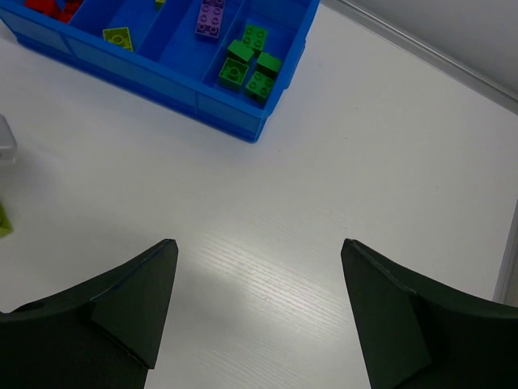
Query: To reach the green brick at column 232, row 74 in this image, which way should the purple brick at column 211, row 11 go vertically?
Result: down
Query: camera frame: the location of the purple brick at column 211, row 11 relative to the blue tray at column 182, row 58, as left/right, up/down, forward/back distances? Answer in inches. Use signs: + is right and up and forward.
Result: [1.6, 2.6, 0.1]
Query: Does the width of the green brick at column 232, row 74 fall short of 1.7 in?
Result: yep
